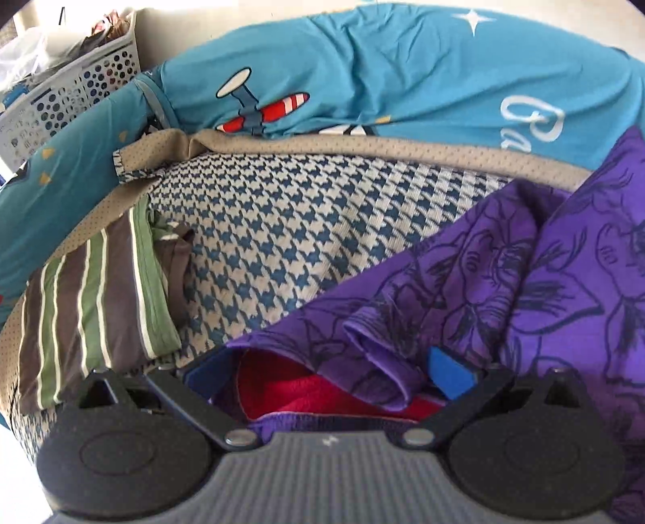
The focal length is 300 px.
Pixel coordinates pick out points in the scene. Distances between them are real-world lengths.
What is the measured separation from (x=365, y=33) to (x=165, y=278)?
0.334 meters

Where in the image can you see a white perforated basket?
(72, 93)

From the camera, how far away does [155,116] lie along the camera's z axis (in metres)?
0.399

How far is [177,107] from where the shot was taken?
0.406 metres

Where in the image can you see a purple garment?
(503, 282)

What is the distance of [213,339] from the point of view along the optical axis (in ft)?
0.706

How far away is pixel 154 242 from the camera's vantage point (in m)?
0.252

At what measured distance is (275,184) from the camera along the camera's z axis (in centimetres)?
31.4

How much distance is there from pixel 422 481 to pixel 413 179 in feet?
0.923

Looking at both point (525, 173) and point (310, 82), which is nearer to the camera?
point (525, 173)

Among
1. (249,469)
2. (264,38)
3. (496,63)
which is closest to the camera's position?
(249,469)

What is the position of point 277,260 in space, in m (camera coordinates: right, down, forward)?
(-0.044, -0.015, 0.251)

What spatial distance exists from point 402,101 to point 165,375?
0.341m

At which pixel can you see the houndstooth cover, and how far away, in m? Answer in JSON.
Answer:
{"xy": [281, 225], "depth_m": 0.274}

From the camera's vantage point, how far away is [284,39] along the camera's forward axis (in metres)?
0.293

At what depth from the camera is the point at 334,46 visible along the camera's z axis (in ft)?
0.899

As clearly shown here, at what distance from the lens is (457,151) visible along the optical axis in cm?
28.1

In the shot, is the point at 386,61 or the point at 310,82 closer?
the point at 386,61

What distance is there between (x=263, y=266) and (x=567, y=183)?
32.2 cm

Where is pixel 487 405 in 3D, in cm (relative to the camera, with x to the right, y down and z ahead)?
(4.4, 3.5, 7.0)
